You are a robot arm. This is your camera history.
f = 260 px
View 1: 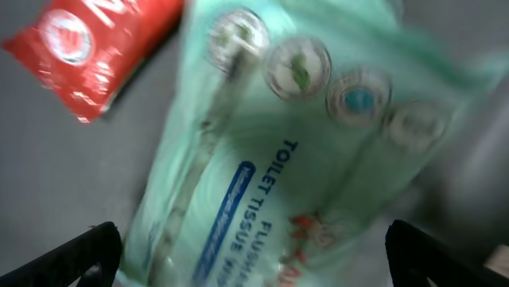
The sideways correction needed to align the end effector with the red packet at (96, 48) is 1.9 in left.
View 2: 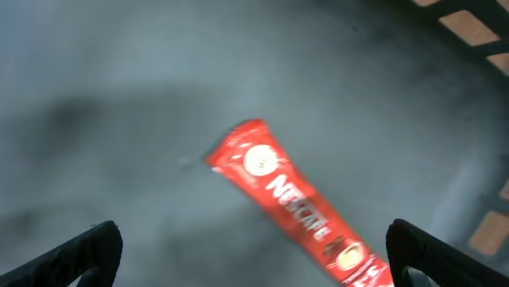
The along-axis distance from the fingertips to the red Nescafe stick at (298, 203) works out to 1.8 in.
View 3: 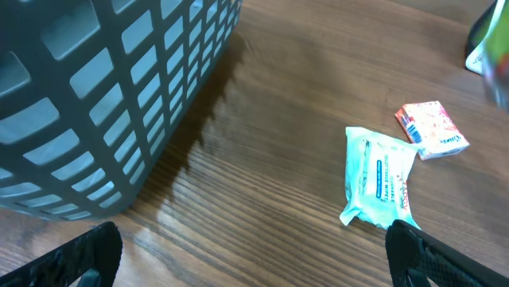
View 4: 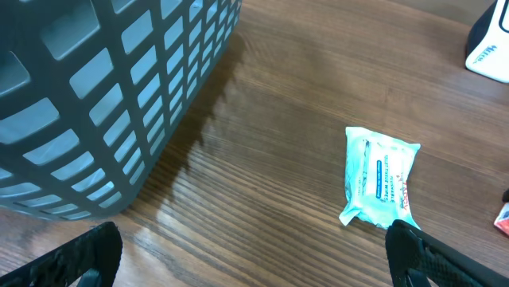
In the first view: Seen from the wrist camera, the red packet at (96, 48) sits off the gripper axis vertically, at 2.5 in up.
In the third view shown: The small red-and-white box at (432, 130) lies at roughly 12.5 in from the camera.
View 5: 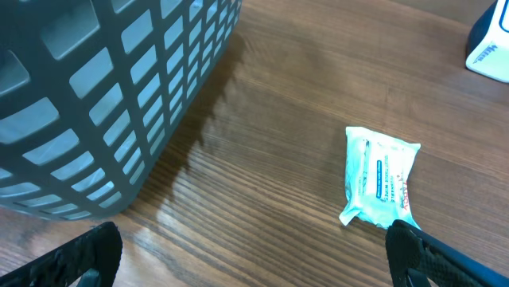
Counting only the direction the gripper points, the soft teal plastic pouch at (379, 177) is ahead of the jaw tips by 5.8 in.
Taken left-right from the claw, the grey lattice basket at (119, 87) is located 3.0 in left.
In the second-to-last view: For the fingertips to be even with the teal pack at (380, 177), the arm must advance 5.8 in.
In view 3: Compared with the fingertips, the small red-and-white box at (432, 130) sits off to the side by 8.7 in right.
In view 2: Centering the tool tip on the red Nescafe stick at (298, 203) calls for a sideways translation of 1.0 in right.
